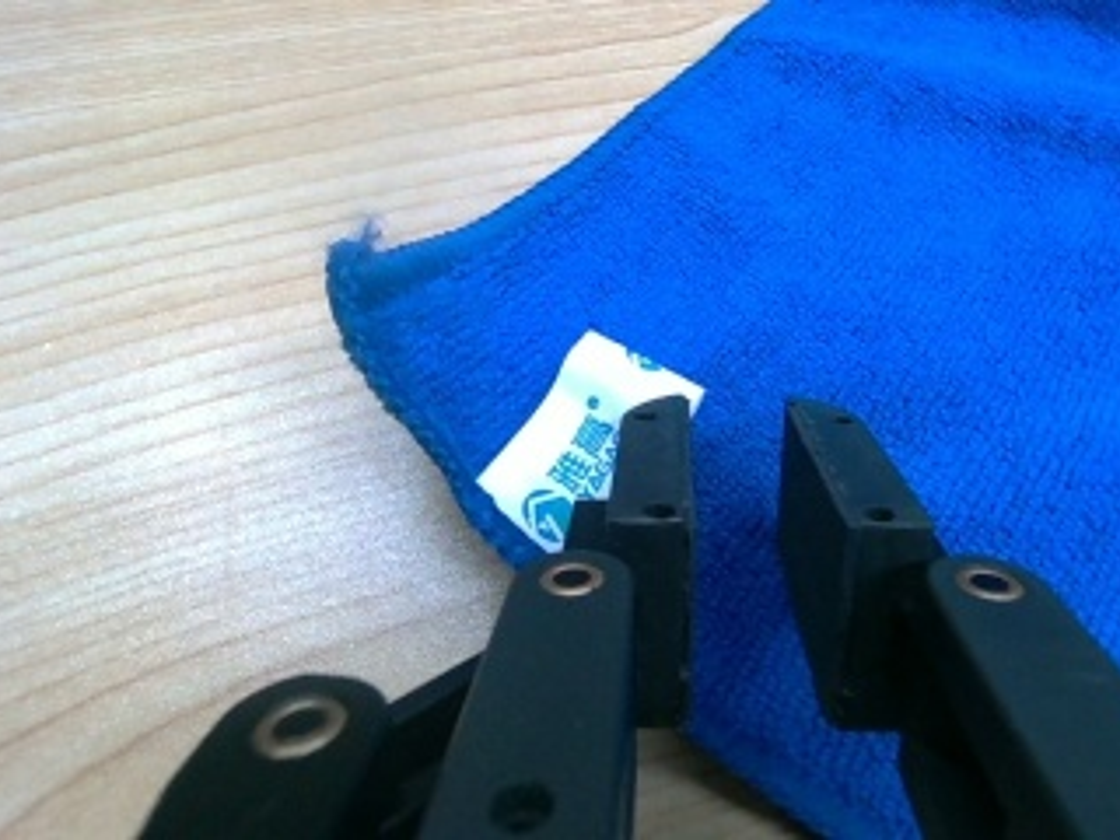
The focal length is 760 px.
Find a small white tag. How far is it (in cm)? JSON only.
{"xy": [551, 467], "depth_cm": 9.9}
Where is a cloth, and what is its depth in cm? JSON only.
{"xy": [1002, 222], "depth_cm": 14.0}
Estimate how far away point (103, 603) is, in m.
0.102
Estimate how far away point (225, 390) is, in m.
0.120
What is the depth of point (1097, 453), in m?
0.110
